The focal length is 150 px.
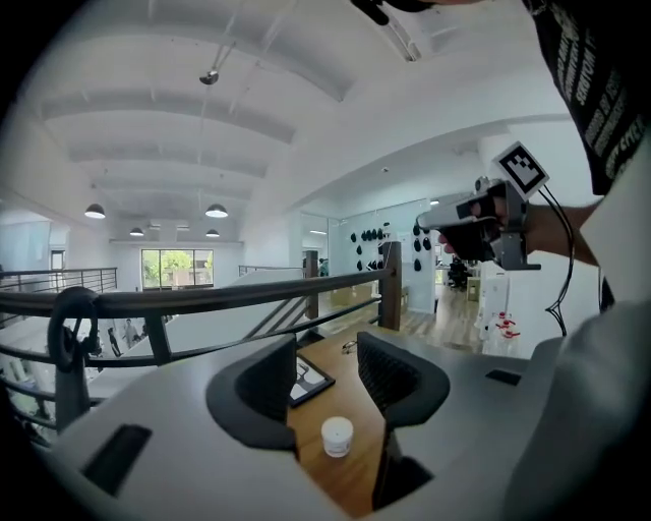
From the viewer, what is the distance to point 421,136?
1.039 m

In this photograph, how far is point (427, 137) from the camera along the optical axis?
100.2 cm

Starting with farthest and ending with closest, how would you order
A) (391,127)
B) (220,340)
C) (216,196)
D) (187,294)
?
(216,196), (220,340), (391,127), (187,294)

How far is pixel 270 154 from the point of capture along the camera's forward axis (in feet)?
10.292

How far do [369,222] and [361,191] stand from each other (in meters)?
0.838

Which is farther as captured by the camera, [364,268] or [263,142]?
[364,268]

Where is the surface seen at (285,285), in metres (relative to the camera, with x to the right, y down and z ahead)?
(-0.183, 0.114, 0.642)

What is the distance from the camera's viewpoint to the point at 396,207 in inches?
126.81

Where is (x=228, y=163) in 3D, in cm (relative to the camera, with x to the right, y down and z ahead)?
(-245.5, -236.7, 305.0)

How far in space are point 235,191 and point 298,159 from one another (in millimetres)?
3086

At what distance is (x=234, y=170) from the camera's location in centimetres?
319.9

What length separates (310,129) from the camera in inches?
87.10

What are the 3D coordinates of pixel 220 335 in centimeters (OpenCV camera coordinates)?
(-130.3, 92.5, 153.0)

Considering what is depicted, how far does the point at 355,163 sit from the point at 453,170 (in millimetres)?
2188

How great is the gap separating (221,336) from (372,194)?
13.165 ft

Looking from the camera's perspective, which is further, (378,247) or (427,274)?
(378,247)

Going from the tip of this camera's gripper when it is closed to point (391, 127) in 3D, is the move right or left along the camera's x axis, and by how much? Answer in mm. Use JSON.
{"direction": "right", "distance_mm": 643}

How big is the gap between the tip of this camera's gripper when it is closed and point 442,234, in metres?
0.197

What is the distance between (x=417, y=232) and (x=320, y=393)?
3.295 meters

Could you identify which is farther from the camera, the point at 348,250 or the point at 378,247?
the point at 348,250

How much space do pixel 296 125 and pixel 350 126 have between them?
1485 millimetres

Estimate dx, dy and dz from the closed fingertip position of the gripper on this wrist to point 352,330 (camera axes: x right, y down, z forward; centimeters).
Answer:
(12.3, 32.8, 66.5)

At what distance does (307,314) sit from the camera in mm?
2390

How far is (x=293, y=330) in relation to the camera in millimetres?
677

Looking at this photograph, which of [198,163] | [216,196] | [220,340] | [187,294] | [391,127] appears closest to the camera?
[187,294]

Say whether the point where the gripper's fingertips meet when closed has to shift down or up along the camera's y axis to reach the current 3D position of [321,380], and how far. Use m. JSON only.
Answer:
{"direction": "down", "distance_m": 0.315}

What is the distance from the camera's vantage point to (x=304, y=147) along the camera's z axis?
2.359 m
